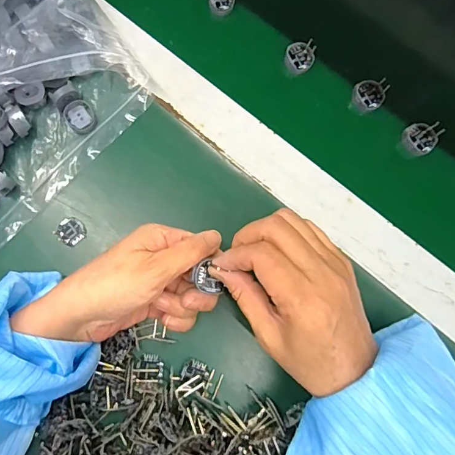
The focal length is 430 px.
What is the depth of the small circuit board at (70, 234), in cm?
37.6
